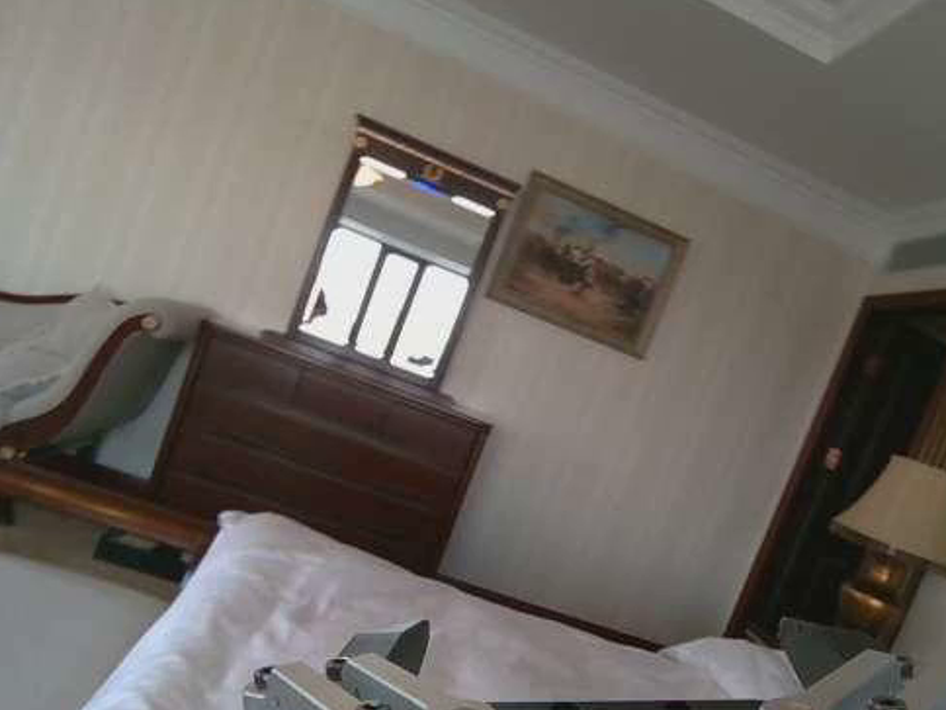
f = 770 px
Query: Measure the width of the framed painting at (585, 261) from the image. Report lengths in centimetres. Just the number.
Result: 80.4
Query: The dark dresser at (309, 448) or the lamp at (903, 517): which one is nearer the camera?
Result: lamp
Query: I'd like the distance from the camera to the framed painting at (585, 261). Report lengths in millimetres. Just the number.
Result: 3478
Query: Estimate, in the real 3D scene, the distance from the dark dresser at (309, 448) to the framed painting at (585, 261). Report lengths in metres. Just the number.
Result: 1.469
